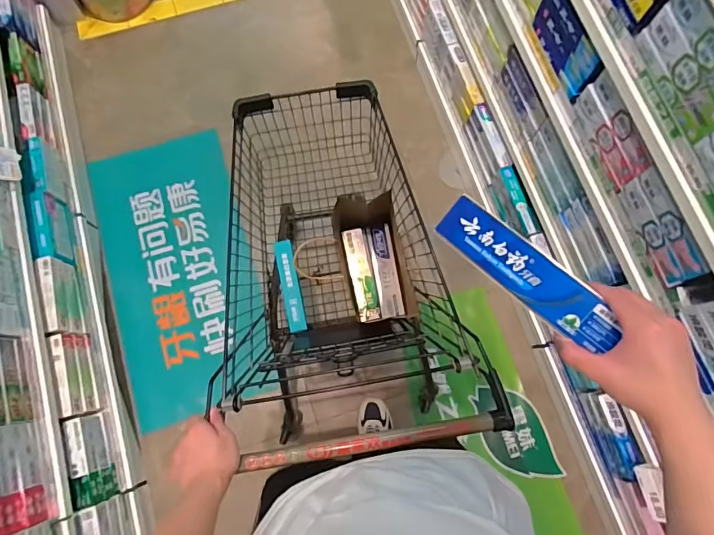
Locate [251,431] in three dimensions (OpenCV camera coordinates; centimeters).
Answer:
(-33.6, 52.9, 143.0)

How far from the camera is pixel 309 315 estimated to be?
116.7 centimetres

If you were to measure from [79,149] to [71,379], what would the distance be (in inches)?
35.23

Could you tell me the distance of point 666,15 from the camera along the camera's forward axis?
0.764m

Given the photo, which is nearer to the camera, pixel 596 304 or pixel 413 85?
pixel 596 304

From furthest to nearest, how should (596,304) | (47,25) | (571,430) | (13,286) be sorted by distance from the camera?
(47,25), (571,430), (13,286), (596,304)

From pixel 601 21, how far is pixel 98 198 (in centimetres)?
162.6

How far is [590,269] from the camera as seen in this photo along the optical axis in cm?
114.7

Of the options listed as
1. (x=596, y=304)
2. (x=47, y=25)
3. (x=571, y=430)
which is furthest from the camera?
(x=47, y=25)

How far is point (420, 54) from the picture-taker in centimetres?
179.7

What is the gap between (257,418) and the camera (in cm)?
144.3

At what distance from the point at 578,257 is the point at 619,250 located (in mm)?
182

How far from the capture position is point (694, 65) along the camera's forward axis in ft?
2.412

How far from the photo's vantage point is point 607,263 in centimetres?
107.3

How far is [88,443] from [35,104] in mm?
1123

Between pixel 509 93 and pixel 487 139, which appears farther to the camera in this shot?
pixel 487 139

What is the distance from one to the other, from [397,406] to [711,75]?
1151 mm

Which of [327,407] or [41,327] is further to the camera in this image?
[327,407]

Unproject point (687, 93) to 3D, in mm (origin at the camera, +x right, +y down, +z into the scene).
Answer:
(563, -296, 759)

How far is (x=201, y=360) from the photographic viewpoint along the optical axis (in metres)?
1.512

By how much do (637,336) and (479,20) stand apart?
1268mm

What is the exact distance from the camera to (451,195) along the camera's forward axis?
174.7 centimetres

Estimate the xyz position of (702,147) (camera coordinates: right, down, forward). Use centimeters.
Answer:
(59.1, -20.4, 76.2)
